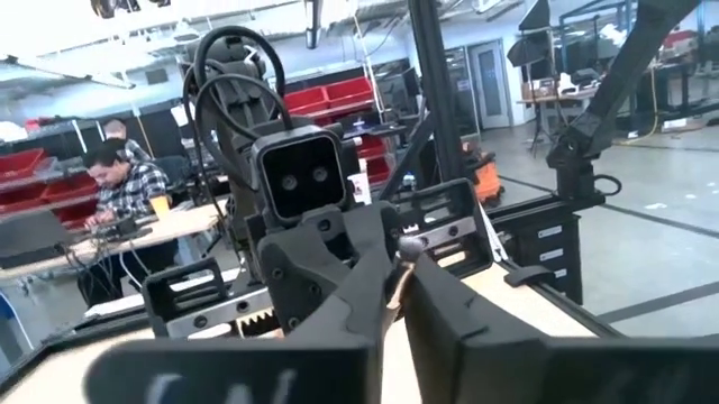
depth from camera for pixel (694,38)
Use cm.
approx. 374.2 cm
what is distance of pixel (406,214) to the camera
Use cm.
approx. 22.1 cm
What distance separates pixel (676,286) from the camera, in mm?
approx. 1724 mm
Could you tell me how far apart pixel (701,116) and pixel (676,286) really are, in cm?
approx. 322.5 cm
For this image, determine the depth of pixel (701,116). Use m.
approx. 3.804 m
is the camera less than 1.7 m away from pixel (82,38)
no
